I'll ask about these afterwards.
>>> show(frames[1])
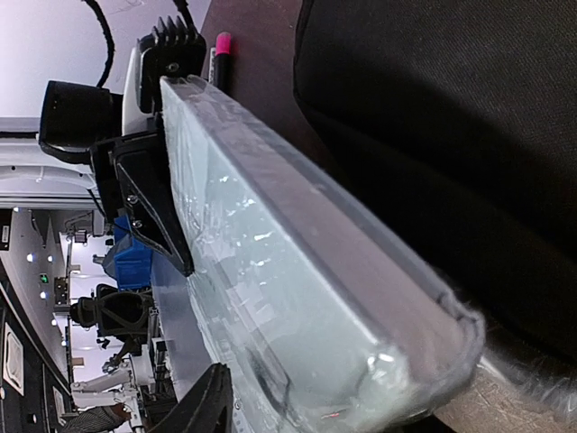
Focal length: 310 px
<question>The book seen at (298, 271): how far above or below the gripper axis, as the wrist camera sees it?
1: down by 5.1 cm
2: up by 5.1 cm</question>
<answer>2</answer>
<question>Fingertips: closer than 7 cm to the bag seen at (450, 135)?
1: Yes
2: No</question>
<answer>2</answer>
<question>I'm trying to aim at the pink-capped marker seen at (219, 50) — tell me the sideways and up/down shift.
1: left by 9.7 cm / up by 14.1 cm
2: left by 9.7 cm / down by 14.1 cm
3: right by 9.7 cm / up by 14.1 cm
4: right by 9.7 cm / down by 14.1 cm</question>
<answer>1</answer>
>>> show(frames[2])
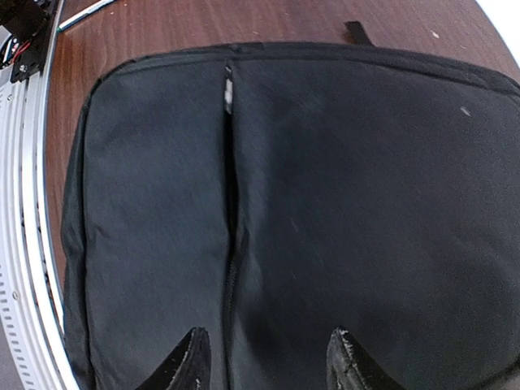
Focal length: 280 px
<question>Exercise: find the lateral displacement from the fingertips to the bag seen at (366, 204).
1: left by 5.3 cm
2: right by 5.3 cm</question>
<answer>2</answer>
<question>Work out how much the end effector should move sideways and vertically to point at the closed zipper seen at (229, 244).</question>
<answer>left by 2.0 cm / up by 0.6 cm</answer>
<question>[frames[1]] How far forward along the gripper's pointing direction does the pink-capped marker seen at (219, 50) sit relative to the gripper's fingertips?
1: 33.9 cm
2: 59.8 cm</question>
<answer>1</answer>
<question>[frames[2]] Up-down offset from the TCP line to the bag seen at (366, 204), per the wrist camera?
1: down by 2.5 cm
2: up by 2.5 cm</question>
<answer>2</answer>
